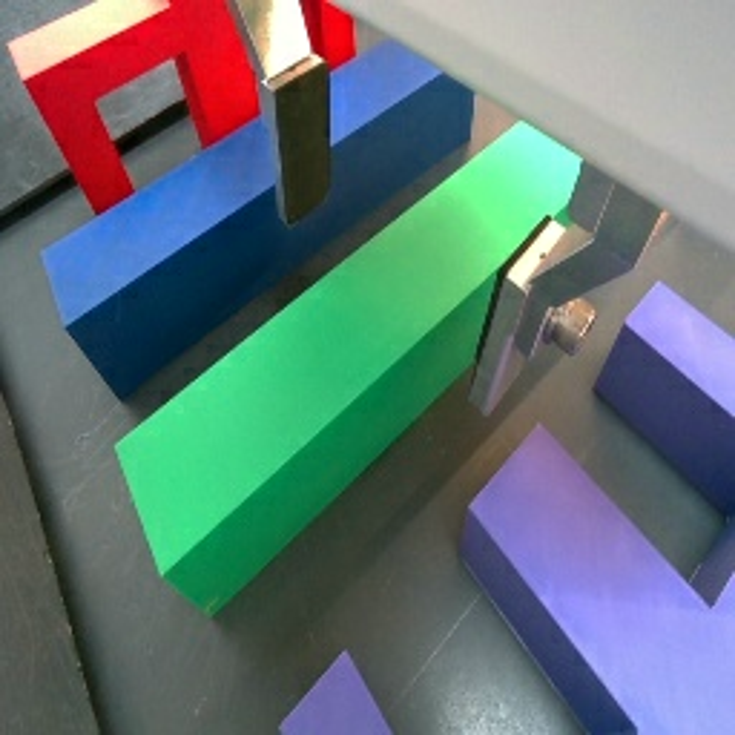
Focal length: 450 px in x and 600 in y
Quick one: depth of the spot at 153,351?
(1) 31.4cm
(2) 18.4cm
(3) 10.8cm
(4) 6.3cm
2
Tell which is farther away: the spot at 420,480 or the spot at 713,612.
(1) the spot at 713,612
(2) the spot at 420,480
2
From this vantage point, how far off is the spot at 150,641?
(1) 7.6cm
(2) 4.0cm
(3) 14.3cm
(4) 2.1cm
3
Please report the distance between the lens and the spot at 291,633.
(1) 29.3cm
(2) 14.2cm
2
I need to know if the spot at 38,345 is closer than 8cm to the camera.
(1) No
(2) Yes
1
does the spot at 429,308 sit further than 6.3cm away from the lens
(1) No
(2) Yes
2
